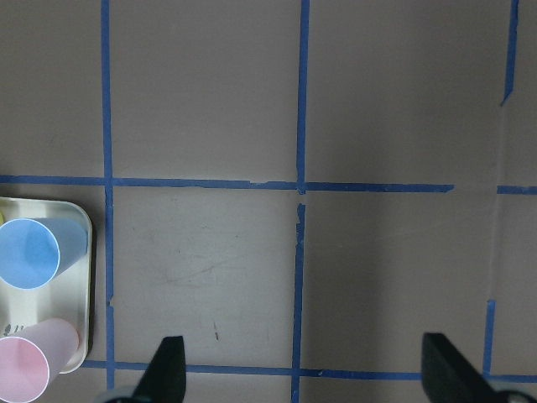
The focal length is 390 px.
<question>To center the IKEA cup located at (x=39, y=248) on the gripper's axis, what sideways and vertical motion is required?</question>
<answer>Left: 29.4 cm, then down: 3.2 cm.</answer>
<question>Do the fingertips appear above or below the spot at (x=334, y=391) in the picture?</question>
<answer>Above.</answer>
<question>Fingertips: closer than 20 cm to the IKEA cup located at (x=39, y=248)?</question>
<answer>Nope.</answer>
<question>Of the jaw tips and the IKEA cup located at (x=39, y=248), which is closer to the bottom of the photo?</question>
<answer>The jaw tips.</answer>
